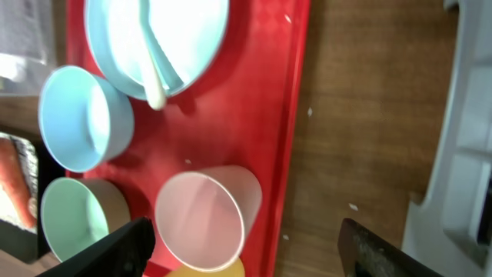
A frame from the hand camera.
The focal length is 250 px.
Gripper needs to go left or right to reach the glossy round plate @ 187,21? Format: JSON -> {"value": "left"}
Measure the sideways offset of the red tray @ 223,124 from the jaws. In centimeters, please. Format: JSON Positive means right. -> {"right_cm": -2.2}
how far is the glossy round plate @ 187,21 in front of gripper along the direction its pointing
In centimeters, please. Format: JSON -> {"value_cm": 21.9}
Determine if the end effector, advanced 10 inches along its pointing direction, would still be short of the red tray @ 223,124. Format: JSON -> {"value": false}
